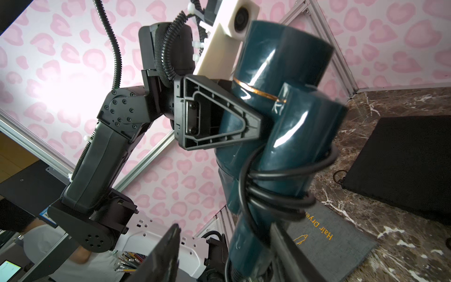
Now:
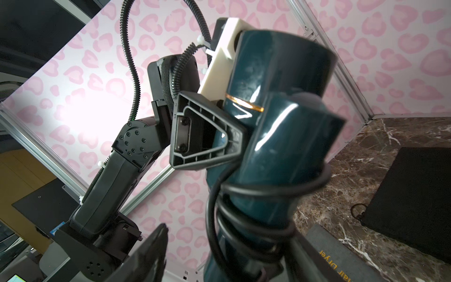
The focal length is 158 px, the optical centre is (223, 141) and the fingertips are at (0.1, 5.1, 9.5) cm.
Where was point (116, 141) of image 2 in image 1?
[101, 112]
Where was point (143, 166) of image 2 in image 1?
[133, 137]
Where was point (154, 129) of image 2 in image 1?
[143, 99]
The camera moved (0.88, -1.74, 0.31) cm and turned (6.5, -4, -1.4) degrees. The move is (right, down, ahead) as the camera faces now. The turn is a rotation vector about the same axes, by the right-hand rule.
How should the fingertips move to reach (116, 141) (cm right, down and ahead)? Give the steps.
Match in image 1: (101, 112)
Lens distortion: small, but non-square pixels can throw off triangulation
Depth ≈ 25.2 cm
Right of the camera = (x − centre x) × depth ÷ focal length = (116 − 223) × 25.2 ÷ 158 = -17.1 cm
Down from the camera = (y − centre y) × depth ÷ focal length = (141 − 141) × 25.2 ÷ 158 = 0.0 cm
Offset = (right, down, depth) − fingertips = (-17.1, 0.0, 25.2) − (0.1, 5.1, 9.5) = (-17.2, -5.1, 15.7) cm
Between the fingers? no
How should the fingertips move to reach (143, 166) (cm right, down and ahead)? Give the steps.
Match in image 1: (133, 137)
Lens distortion: small, but non-square pixels can throw off triangulation
Depth ≈ 26.1 cm
Right of the camera ≈ -13.2 cm
Down from the camera ≈ 3.8 cm
Offset = (right, down, depth) − fingertips = (-13.2, 3.8, 26.1) − (0.1, 5.1, 9.5) = (-13.3, -1.3, 16.6) cm
Between the fingers? no
